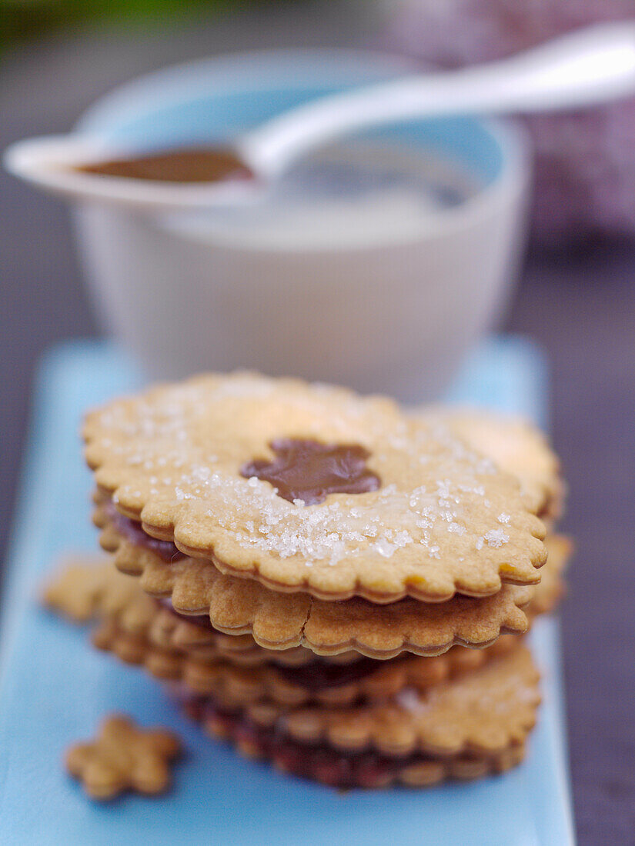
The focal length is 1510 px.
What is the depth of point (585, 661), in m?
0.271
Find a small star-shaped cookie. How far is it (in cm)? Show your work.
Pixel: (124, 759)
Edge pixels: (66, 767), (179, 751)
Apparent size = √((179 - 66)² + (767 - 751)²) = 114 px
Real size ≈ 1.7 cm
Depth = focal length · real size / apparent size = 1510 · 1.7 / 114 = 22.5 cm
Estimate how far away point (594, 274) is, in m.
0.387
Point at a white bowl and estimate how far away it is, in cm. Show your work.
Pixel: (303, 287)
Edge pixels: (79, 209), (513, 277)
Apparent size = √((513 - 79)² + (277 - 209)²) = 439 px
Real size ≈ 8.5 cm
Depth = focal length · real size / apparent size = 1510 · 8.5 / 439 = 29.2 cm
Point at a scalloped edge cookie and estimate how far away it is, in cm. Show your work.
Pixel: (333, 535)
Edge pixels: (83, 431), (543, 549)
Apparent size = √((543 - 83)² + (549 - 431)²) = 475 px
Real size ≈ 6.7 cm
Depth = focal length · real size / apparent size = 1510 · 6.7 / 475 = 21.3 cm
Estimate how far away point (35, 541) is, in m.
0.279
